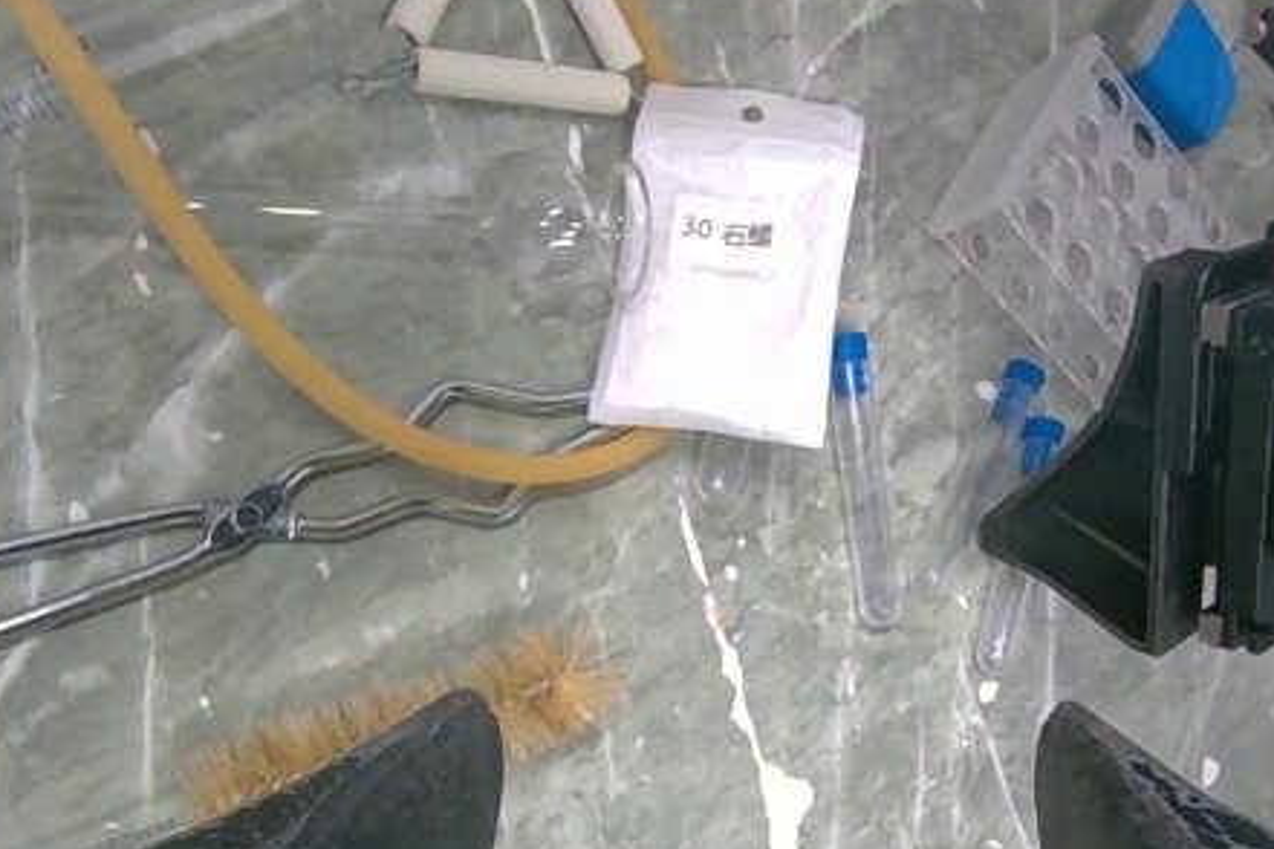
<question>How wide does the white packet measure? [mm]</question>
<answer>55 millimetres.</answer>
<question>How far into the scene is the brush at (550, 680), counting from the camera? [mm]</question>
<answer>286 millimetres.</answer>
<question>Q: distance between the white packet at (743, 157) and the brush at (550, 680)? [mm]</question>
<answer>144 millimetres.</answer>
